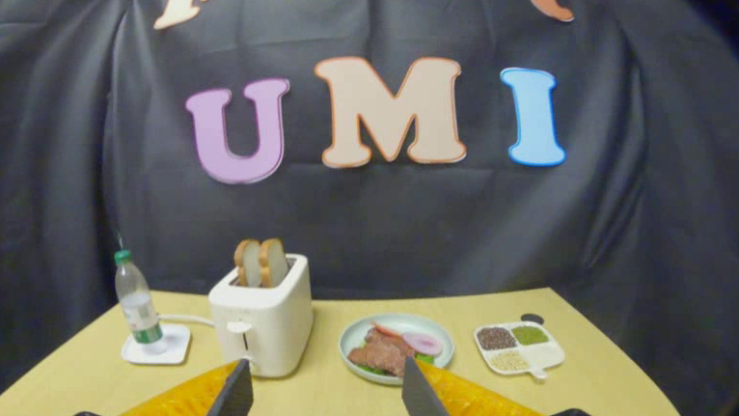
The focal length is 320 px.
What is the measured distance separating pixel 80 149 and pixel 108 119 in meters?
0.14

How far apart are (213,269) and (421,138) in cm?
69.2

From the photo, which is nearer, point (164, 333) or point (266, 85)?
point (164, 333)

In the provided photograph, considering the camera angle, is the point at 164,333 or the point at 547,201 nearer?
the point at 164,333

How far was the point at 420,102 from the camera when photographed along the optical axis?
2.434 feet

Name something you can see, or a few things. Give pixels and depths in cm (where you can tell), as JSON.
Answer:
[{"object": "white toaster", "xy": [261, 316], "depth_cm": 40.2}, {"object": "white coaster", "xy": [157, 347], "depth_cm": 43.8}, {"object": "small water bottle", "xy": [137, 303]}]

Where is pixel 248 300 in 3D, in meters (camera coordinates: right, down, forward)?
(-0.172, 0.150, 0.408)

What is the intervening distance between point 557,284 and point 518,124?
0.52 meters

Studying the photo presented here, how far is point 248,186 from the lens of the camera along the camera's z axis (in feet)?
2.53

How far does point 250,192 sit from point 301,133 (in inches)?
8.53

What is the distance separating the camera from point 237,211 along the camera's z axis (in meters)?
0.78

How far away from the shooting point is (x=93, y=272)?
2.166ft

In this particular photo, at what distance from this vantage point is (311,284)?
0.81 meters

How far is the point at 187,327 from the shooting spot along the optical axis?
1.807 ft

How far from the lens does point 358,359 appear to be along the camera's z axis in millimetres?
462

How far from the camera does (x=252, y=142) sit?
757 mm

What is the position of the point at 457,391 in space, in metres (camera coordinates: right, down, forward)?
(0.038, 0.082, 0.102)

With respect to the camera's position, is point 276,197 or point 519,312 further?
point 276,197
